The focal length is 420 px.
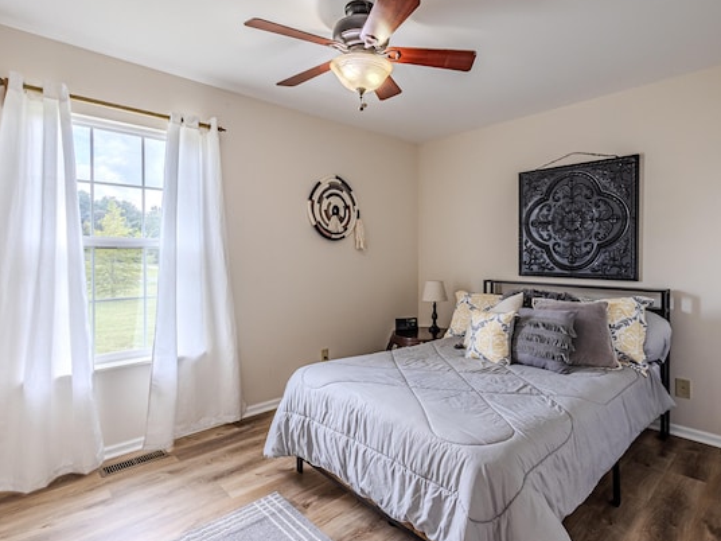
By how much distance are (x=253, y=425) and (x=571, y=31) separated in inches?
125

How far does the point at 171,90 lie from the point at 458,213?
2.56 meters

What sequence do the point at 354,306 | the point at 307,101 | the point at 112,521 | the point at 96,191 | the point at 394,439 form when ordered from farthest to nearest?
the point at 354,306 → the point at 307,101 → the point at 96,191 → the point at 112,521 → the point at 394,439

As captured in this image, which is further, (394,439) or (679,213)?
(679,213)

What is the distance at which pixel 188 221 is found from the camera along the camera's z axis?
9.44 feet

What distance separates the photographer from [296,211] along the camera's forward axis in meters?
3.48

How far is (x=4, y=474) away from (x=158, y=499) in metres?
0.80

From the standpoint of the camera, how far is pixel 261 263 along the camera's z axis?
332 centimetres

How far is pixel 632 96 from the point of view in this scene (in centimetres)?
286

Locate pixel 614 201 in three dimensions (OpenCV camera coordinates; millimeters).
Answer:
(1821, -496, 2935)

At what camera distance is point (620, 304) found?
8.57 ft

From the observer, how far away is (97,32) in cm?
238

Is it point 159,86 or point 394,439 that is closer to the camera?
point 394,439

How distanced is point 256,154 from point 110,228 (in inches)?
43.9

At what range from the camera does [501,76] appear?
271cm

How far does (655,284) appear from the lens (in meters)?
2.80

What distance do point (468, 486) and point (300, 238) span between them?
97.3 inches

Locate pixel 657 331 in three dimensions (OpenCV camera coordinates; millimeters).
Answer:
(1855, 383, 2546)

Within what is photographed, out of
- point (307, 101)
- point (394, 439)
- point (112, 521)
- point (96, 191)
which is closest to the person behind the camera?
point (394, 439)

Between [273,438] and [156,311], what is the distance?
1.09 meters

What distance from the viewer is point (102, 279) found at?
2712mm

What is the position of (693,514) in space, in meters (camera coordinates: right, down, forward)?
(1.57, 1.15, 1.92)

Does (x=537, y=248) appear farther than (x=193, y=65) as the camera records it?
Yes
